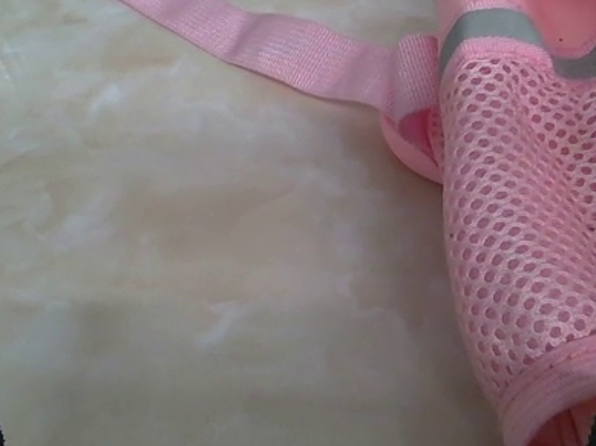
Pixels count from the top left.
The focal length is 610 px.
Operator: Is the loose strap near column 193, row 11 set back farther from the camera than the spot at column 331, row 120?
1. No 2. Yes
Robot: 2. Yes
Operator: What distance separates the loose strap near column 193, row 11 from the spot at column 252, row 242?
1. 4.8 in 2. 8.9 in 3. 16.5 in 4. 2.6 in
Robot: 1. 4.8 in
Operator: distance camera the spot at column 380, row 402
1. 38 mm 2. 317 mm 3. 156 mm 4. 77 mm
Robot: 3. 156 mm
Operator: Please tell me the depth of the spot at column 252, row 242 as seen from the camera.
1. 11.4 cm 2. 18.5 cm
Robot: 2. 18.5 cm
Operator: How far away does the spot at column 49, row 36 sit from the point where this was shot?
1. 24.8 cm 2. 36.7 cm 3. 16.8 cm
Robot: 1. 24.8 cm
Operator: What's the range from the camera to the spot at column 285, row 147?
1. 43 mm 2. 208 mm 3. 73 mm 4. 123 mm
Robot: 2. 208 mm
